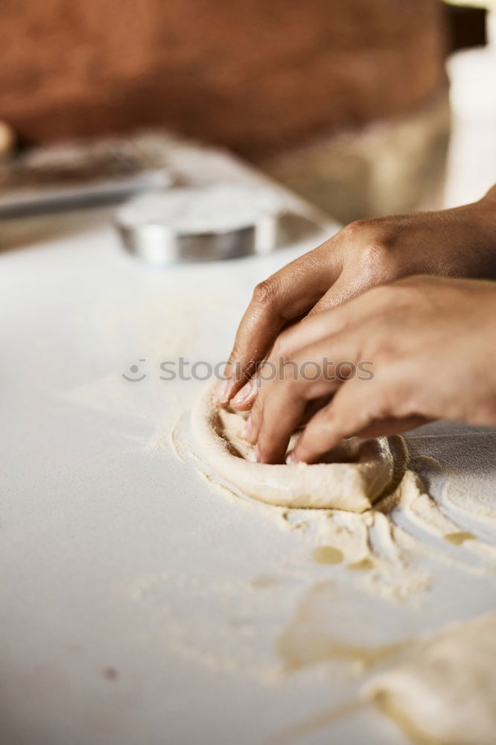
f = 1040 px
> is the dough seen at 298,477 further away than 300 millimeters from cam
yes
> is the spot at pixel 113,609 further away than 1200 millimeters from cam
no
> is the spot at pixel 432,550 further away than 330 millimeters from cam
yes
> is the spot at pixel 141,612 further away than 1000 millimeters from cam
no
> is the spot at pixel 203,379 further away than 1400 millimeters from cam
no
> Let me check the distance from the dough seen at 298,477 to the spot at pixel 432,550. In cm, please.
9 centimeters
